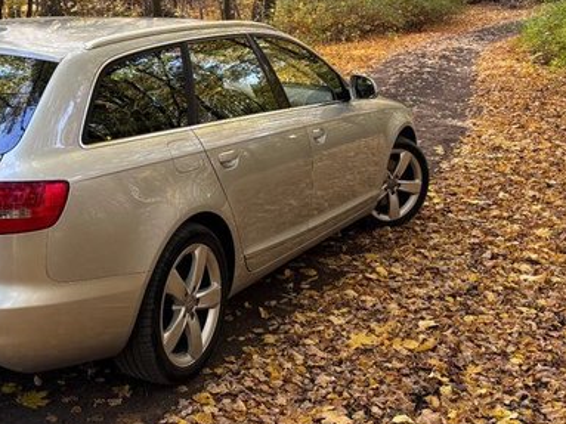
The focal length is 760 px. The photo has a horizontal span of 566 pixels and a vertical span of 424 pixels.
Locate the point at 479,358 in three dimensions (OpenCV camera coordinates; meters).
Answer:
(1.01, 0.75, 4.29)

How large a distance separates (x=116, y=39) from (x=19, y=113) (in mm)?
754

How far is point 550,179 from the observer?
25.5ft

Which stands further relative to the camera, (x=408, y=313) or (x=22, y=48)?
(x=408, y=313)

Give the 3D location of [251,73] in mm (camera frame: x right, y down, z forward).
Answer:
(-187, -836, 4530)

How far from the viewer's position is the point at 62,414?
3460 mm

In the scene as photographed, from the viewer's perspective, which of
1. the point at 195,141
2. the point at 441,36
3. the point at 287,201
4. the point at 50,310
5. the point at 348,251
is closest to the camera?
the point at 50,310

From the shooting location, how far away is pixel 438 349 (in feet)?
14.3

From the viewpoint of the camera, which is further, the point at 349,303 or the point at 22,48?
the point at 349,303

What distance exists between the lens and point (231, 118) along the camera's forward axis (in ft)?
13.6

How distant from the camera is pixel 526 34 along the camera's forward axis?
61.0 ft

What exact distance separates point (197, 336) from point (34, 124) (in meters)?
1.41

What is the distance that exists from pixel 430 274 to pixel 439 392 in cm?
158

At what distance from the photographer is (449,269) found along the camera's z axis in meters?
5.50

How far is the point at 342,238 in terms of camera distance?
600cm

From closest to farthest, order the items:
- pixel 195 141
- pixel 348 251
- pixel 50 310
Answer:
pixel 50 310 → pixel 195 141 → pixel 348 251

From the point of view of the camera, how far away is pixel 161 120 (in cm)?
364

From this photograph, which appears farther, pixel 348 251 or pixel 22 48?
pixel 348 251

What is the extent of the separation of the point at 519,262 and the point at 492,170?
2.62m

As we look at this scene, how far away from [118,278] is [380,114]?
9.86 ft

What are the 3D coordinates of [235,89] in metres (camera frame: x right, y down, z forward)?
(-0.27, -0.70, 4.30)

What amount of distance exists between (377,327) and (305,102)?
145 centimetres

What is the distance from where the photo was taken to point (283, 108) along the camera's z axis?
4649 millimetres
